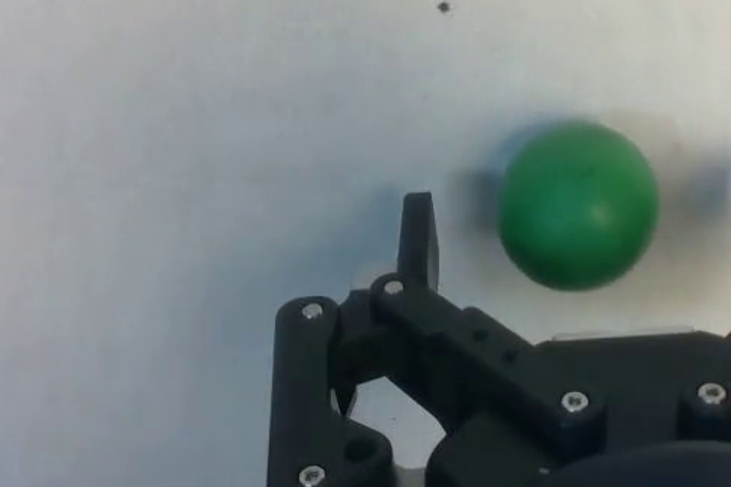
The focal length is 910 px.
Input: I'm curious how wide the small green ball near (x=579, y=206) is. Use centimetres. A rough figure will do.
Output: Probably around 4 centimetres.
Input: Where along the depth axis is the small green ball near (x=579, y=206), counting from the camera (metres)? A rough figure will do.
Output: The depth is 0.22 metres.
